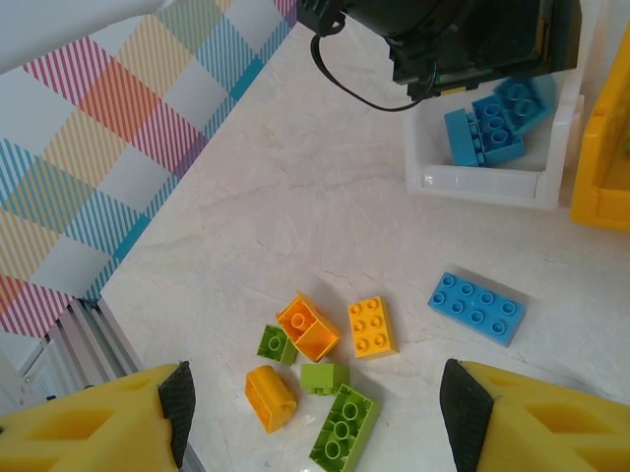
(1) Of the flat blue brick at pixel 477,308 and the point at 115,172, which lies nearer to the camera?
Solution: The flat blue brick at pixel 477,308.
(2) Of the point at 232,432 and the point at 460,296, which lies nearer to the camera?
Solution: The point at 460,296.
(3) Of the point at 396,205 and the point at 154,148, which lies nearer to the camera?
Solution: The point at 396,205.
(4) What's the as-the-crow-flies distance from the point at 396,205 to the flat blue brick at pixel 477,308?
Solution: 0.138 m.
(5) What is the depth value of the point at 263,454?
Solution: 0.352 m.
